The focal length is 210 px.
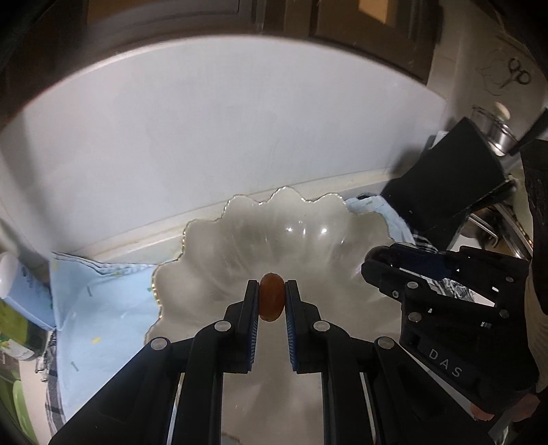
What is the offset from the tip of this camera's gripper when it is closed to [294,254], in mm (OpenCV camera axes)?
(28, -8, 126)

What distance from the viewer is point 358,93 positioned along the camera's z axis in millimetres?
205

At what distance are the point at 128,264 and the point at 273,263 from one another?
0.599 feet

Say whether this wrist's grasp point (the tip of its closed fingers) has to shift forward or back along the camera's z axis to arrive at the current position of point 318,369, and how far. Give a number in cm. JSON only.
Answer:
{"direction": "back", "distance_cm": 6.7}

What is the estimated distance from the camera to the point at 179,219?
0.760 feet

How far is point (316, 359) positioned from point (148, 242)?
0.744 ft

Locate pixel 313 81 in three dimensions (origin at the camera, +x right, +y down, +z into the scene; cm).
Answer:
(4.4, -15.8, 17.6)

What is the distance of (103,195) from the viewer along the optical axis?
0.526 feet

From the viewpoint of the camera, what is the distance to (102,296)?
0.625 feet

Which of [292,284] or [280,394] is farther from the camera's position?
[280,394]

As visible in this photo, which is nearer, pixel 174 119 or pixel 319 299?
pixel 174 119

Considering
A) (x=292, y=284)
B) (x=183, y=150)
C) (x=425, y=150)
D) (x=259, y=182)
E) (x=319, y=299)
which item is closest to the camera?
(x=292, y=284)

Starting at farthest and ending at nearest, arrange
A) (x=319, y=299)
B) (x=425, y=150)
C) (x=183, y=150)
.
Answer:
(x=425, y=150), (x=319, y=299), (x=183, y=150)

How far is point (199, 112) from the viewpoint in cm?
15.7

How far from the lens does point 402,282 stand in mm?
106

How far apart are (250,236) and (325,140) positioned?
154mm

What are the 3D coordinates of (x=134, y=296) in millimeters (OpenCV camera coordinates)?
(-161, 75, 202)

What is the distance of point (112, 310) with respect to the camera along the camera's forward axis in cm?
18.6

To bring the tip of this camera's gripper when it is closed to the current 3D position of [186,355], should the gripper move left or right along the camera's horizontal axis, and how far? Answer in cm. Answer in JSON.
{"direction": "left", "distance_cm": 3.2}

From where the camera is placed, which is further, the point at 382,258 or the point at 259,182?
the point at 259,182

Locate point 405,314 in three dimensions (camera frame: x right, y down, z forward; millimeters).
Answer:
(68, 42, 86)

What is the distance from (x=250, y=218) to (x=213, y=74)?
0.159 m

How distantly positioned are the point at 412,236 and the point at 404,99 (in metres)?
0.226

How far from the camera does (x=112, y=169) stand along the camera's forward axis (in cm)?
15.0

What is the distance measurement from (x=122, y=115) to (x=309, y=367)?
0.685 ft

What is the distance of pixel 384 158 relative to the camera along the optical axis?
32.5 centimetres

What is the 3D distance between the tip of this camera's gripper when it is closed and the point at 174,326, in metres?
0.097
